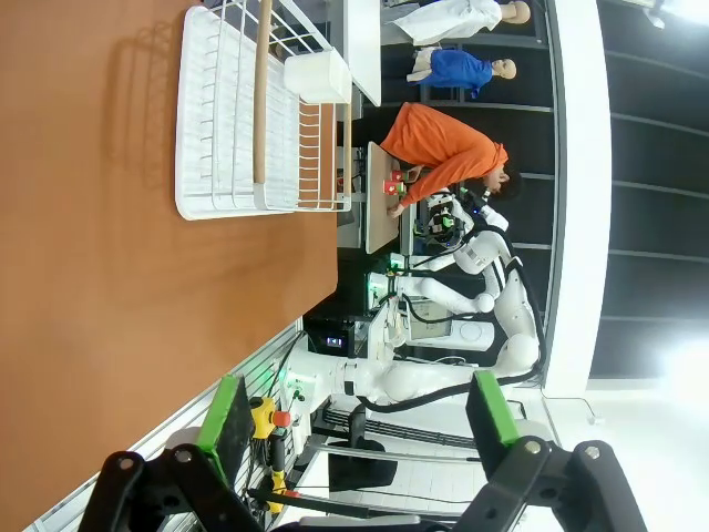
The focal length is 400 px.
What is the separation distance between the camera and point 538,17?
2.77 metres

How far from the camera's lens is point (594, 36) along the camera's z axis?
2622 millimetres

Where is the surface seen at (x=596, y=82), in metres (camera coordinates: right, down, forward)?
(2.070, -1.617, 2.724)

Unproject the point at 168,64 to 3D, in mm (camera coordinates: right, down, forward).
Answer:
(-235, -263, 426)

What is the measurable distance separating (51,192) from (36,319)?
0.12 meters

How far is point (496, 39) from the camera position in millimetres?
2910

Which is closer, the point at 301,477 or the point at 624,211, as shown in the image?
the point at 301,477

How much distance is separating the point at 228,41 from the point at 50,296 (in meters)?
0.47

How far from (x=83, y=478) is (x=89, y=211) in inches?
10.93

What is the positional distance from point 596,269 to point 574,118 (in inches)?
51.52

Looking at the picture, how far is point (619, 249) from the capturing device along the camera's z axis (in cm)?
301.8

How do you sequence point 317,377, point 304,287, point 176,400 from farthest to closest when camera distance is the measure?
point 317,377, point 304,287, point 176,400

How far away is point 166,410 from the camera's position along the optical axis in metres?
0.46

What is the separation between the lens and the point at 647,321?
3.07 m

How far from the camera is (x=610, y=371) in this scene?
3.25 metres

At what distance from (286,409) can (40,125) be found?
91.5 centimetres

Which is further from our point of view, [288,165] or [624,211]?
[624,211]

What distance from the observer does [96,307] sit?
355 mm

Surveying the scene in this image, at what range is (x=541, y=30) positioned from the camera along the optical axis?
279.7cm

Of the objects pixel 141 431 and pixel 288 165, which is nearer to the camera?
pixel 141 431

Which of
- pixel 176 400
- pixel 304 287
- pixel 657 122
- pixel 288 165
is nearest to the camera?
pixel 176 400

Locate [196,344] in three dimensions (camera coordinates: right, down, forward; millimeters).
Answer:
(-223, 102, 534)

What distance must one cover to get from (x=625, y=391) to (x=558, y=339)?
0.94m
